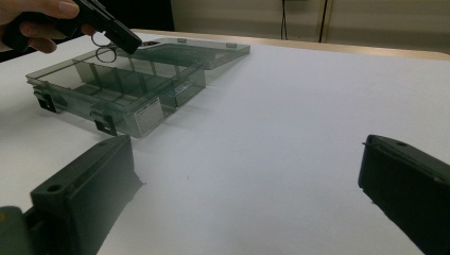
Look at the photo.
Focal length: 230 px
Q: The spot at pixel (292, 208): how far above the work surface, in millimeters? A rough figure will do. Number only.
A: 0
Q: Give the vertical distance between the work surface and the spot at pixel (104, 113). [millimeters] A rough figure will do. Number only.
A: 31
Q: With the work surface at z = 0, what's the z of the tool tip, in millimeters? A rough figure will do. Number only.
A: 72
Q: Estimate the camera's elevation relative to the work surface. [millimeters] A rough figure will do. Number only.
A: 146
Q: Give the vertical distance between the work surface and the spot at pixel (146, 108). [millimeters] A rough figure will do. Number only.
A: 29
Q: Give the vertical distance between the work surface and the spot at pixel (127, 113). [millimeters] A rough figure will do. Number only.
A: 35
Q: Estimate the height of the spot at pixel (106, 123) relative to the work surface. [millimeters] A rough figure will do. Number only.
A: 20
